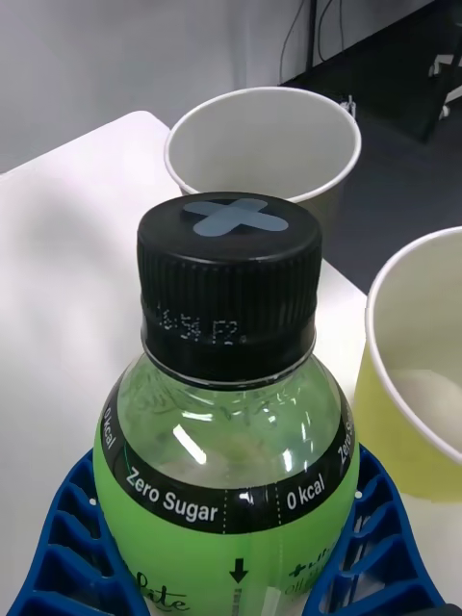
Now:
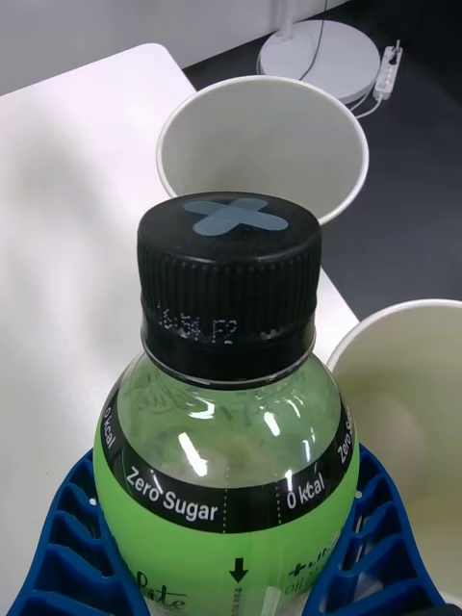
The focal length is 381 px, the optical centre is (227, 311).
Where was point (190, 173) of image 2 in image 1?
[193, 185]
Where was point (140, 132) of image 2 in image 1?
[136, 180]
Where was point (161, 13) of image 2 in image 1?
[137, 103]
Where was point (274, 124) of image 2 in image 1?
[264, 132]
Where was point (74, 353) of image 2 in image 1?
[98, 383]
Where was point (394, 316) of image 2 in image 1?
[421, 249]
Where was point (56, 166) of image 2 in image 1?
[61, 220]
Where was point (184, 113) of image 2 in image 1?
[183, 126]
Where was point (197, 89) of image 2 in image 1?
hidden
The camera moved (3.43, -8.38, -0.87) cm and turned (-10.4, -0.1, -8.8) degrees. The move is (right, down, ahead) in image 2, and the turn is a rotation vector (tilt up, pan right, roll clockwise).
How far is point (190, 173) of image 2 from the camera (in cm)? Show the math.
Same point in image 1: (193, 185)
Lens distortion: small
With the camera's turn undone = (193, 185) rotated by (10.4, 0.1, 8.8) degrees = (218, 99)
Parallax in y = 99 - 173 = -74 px
Pixels from centre = 99 - 311 = -212 px
Depth = (focal length × move down - pixels from centre × move ahead) / parallax = (381 × (-8.38) - (-212) × (-0.87)) / (-74) = (-3192.78 - 184.44) / (-74) = -3377.22 / (-74) = 45.6 cm
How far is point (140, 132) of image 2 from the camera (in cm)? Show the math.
Same point in image 1: (136, 180)
Lens distortion: small
With the camera's turn undone = (136, 180) rotated by (10.4, 0.1, 8.8) degrees = (157, 83)
Parallax in y = 83 - 132 = -49 px
Pixels from centre = 83 - 311 = -228 px
Depth = (focal length × move down - pixels from centre × move ahead) / parallax = (381 × (-8.38) - (-228) × (-0.87)) / (-49) = (-3192.78 - 198.36) / (-49) = -3391.14 / (-49) = 69.2 cm
